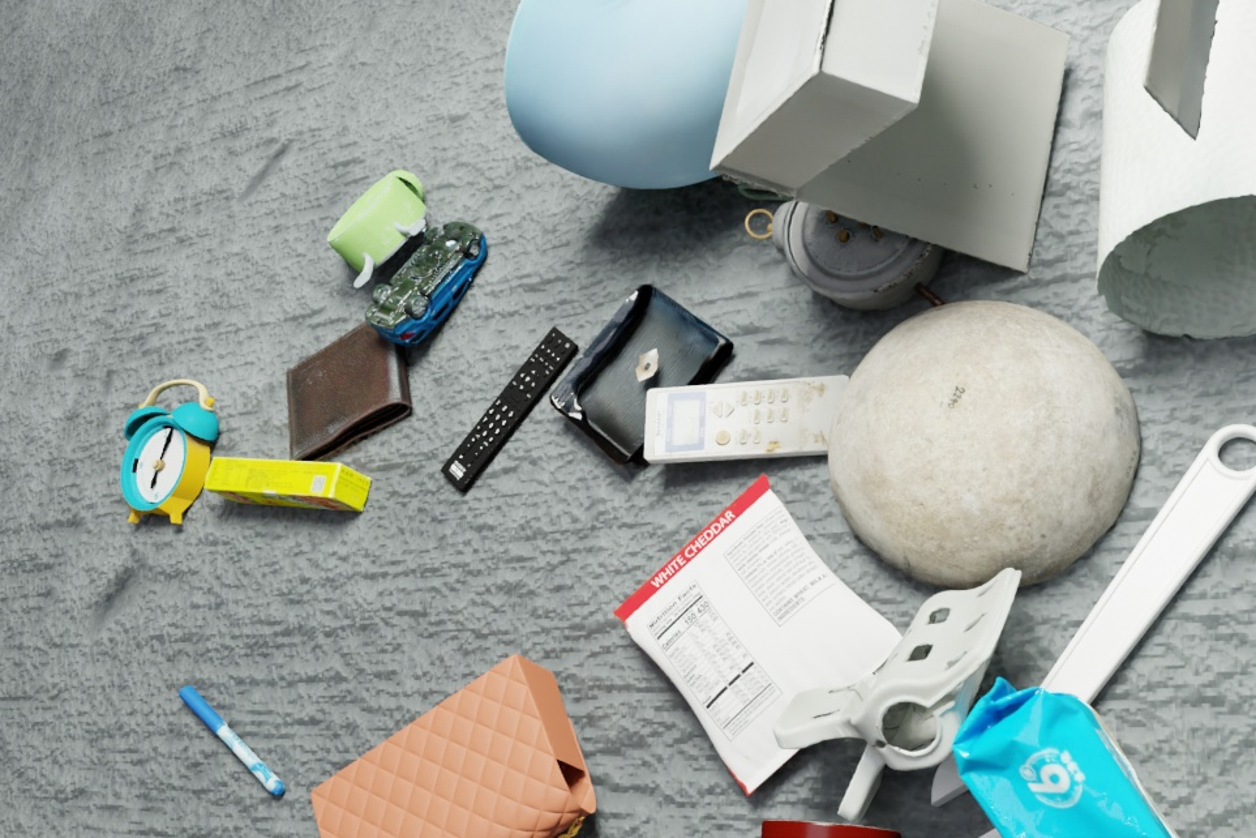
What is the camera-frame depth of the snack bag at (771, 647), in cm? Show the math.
Opposite edges: (645, 582), (794, 754)
True size parallel to the image plane ≈ 13.7 cm
Size in pixels = √((794 - 645)² + (754 - 582)²) = 228 px
Focal length ≈ 1200 px
Distance = focal length × true size / size in pixels = 1200 × 13.7 / 228 = 72.1 cm
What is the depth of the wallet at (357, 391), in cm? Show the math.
Opposite edges: (288, 419), (405, 361)
True size parallel to the image plane ≈ 10.8 cm
Size in pixels = √((405 - 288)² + (419 - 361)²) = 131 px
Distance = focal length × true size / size in pixels = 1200 × 10.8 / 131 = 98.9 cm
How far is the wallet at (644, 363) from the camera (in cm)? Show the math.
Opposite edges: (692, 313), (589, 437)
True size parallel to the image plane ≈ 11.4 cm
Size in pixels = √((692 - 589)² + (437 - 313)²) = 161 px
Distance = focal length × true size / size in pixels = 1200 × 11.4 / 161 = 85.0 cm
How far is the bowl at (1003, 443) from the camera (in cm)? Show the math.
Opposite edges: (828, 443), (1141, 443)
True size parallel to the image plane ≈ 17.8 cm
Size in pixels = 1141 - 828 = 313 px
Distance = focal length × true size / size in pixels = 1200 × 17.8 / 313 = 68.2 cm
